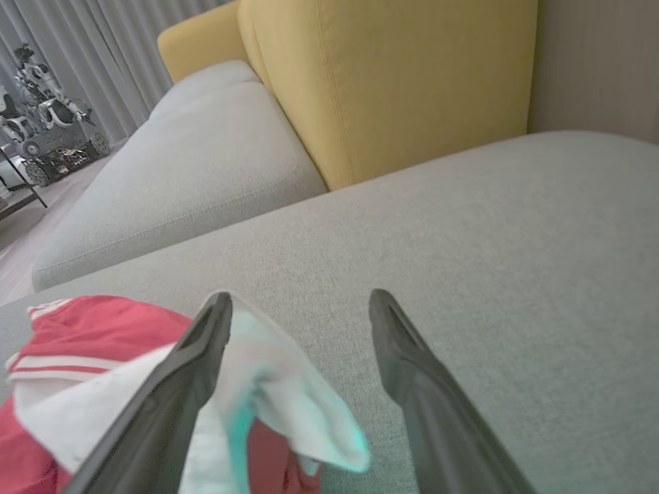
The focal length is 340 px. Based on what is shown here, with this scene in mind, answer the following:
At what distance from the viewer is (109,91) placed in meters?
3.10

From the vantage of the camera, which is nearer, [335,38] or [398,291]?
[398,291]

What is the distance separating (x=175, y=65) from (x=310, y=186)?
8.222ft

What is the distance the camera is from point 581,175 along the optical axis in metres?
0.31

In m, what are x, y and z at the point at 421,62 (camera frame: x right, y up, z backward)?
(0.115, 0.232, -0.458)

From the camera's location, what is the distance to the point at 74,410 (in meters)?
0.11

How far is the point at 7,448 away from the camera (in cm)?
12.9

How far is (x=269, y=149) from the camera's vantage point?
0.66 m

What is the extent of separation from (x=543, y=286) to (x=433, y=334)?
0.245 ft

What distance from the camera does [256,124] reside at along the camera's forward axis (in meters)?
0.81

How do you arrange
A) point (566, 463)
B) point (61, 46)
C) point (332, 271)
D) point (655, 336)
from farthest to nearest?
1. point (61, 46)
2. point (332, 271)
3. point (655, 336)
4. point (566, 463)

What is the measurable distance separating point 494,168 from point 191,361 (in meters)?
0.36

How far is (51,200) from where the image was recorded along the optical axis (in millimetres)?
2234

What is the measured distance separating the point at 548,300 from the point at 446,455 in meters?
0.18

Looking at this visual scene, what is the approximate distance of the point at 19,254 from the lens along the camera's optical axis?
5.070ft

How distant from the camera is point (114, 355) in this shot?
0.15 m

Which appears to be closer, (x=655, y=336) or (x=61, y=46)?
(x=655, y=336)

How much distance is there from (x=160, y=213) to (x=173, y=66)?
2.47m

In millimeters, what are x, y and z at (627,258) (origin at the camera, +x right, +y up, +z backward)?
(183, -7, -222)

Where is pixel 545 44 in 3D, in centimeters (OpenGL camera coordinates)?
(28.6, 27.0, -49.4)

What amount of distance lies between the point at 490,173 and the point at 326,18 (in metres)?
0.27

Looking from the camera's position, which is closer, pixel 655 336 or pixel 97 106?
pixel 655 336

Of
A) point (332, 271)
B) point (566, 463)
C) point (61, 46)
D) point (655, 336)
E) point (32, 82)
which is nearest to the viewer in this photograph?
point (566, 463)
